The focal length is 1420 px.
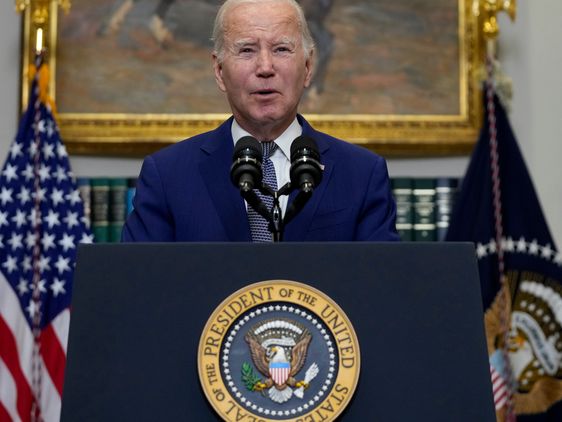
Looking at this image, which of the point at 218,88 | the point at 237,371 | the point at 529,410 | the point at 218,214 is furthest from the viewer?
the point at 218,88

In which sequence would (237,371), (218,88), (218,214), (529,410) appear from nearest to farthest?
(237,371)
(218,214)
(529,410)
(218,88)

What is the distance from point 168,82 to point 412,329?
6024 mm

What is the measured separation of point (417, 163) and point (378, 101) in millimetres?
444

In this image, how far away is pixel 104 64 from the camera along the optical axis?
8333mm

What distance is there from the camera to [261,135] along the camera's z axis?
390 centimetres

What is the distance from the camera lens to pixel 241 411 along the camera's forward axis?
2341 mm

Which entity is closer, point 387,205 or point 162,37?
point 387,205

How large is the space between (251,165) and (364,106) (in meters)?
5.68

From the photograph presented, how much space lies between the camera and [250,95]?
3.74 metres

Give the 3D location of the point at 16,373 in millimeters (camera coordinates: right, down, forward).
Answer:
(-1361, 832, 7292)

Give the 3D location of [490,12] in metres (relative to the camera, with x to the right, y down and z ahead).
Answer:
(1.17, -1.11, 7.94)

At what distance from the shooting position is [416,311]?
251 centimetres

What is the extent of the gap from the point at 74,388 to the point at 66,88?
19.7ft

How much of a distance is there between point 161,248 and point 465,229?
519 cm

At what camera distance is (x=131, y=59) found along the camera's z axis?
27.5 ft

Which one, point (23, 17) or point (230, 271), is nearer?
point (230, 271)

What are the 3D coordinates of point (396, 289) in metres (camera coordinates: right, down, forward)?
(0.20, 0.14, 2.52)

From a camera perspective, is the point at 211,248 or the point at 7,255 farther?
the point at 7,255

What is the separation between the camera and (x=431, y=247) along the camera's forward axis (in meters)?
2.56

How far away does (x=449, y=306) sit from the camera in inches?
99.3

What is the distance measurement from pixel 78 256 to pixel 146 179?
1196 mm

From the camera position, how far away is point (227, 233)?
11.5 feet
